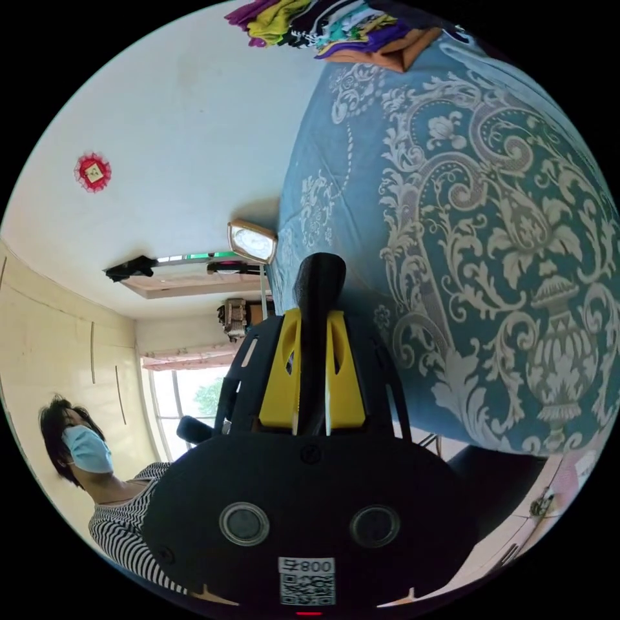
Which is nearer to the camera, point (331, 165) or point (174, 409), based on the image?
point (331, 165)

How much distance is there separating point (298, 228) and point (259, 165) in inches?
19.05

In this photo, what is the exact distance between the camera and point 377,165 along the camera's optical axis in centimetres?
24.6

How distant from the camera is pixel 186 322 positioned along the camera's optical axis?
3437 mm

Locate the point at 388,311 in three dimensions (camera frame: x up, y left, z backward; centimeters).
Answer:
(0.7, -12.2, -28.0)

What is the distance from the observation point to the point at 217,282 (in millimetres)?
2507

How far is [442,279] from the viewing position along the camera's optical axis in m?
0.178

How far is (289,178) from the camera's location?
806 millimetres

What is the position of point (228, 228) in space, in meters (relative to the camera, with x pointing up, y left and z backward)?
(0.654, 0.636, -1.190)

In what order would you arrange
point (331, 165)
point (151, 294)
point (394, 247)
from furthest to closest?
1. point (151, 294)
2. point (331, 165)
3. point (394, 247)

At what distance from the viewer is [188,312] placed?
3.299 m

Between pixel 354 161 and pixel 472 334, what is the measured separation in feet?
1.298

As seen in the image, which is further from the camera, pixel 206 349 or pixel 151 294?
pixel 206 349

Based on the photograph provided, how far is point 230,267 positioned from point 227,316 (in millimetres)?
1461

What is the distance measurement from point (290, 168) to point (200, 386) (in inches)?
173.60

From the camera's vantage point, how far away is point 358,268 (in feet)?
1.157

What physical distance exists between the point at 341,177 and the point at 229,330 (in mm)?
2957

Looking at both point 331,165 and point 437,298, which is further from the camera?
point 331,165

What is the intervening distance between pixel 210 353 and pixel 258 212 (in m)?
3.314

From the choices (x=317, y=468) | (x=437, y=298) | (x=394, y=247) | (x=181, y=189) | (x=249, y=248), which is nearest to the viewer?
(x=317, y=468)

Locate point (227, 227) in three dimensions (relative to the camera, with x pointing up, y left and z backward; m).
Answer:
(0.658, 0.636, -1.177)

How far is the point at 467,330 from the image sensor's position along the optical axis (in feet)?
0.491

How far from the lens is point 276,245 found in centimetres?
129.6
